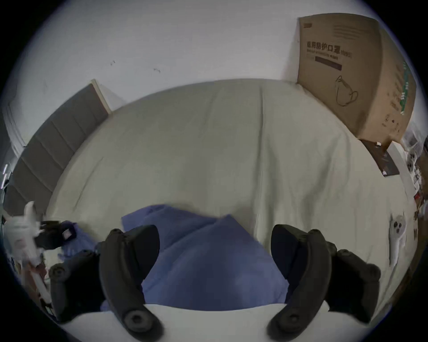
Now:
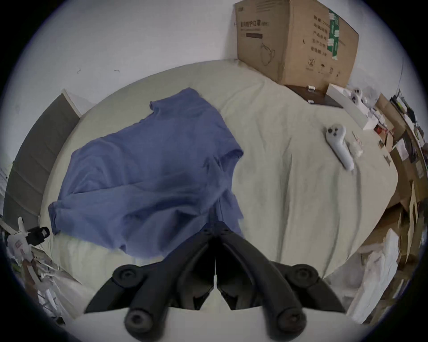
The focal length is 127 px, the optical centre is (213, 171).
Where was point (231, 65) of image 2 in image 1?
[299, 93]
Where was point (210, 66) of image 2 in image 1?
[273, 88]
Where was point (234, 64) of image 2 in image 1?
[301, 92]
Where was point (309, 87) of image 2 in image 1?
[377, 143]
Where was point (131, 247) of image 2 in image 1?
out of view
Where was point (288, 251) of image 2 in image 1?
out of view
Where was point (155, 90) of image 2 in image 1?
[209, 109]
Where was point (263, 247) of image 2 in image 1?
out of view
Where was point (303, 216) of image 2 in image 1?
out of view
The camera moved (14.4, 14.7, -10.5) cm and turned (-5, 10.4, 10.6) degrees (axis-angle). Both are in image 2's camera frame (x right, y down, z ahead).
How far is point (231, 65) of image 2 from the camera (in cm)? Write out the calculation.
Match in image 1: (299, 93)
Lens distortion: too large to triangulate
Estimated depth ≈ 57.2 cm
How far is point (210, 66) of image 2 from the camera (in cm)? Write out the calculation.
Match in image 1: (273, 88)
Lens distortion: too large to triangulate
Estimated depth ≈ 59.6 cm
